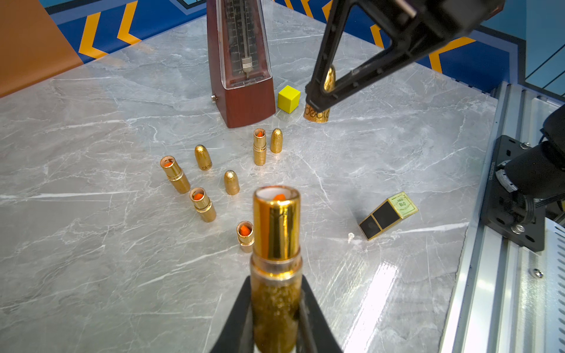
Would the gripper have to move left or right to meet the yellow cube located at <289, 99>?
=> right
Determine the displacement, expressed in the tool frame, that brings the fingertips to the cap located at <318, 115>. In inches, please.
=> right by 1.3 in; up by 2.2 in; forward by 3.8 in
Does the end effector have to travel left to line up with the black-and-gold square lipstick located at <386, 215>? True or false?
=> false
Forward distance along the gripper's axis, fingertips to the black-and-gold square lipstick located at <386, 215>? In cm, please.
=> ~10.9 cm
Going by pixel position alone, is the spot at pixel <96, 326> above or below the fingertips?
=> below
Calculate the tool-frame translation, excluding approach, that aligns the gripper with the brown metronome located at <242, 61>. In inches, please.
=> left by 1.9 in; up by 3.7 in
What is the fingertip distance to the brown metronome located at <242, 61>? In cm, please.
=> ~27.4 cm
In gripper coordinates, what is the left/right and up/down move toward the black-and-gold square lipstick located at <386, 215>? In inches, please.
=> right by 4.7 in; down by 1.8 in
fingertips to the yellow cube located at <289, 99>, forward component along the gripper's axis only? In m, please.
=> ~0.299 m
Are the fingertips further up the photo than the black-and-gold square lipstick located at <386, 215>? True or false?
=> false
